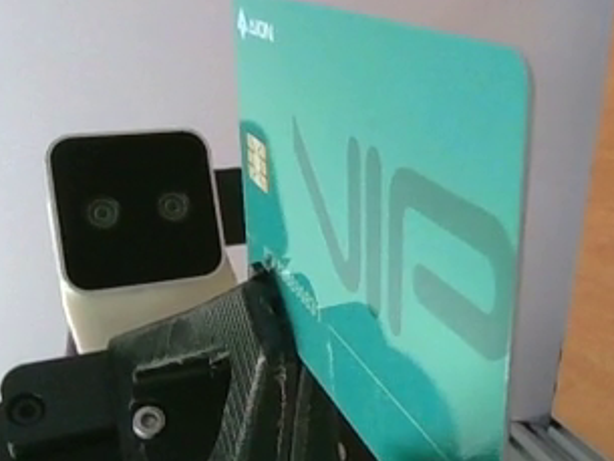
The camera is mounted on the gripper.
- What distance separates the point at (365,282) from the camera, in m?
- approx. 0.095 metres
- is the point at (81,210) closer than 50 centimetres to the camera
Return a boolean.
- true
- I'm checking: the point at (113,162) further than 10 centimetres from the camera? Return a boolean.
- true
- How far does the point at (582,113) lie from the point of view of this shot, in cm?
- approx. 68.0 centimetres
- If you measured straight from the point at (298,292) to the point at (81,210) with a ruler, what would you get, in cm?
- approx. 11.2 centimetres
